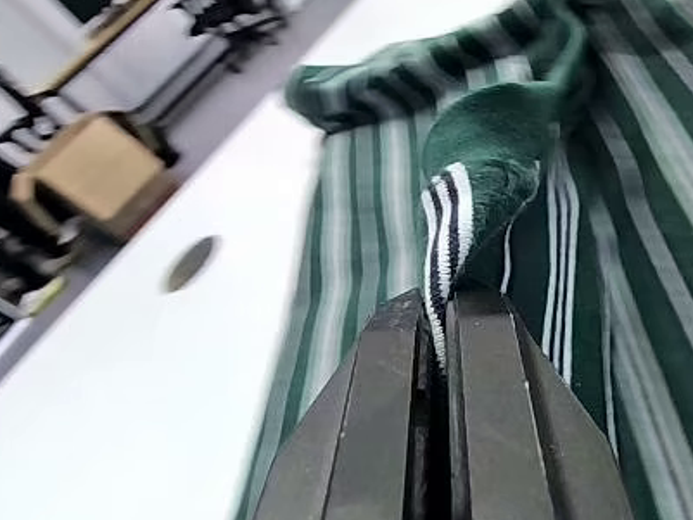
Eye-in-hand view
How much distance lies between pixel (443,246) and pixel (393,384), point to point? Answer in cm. ~3.0 centimeters
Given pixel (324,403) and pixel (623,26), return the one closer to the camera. It's pixel (324,403).
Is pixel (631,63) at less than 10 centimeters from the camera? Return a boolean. False
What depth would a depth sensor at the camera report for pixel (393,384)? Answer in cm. Somewhere near 6.7 centimeters.
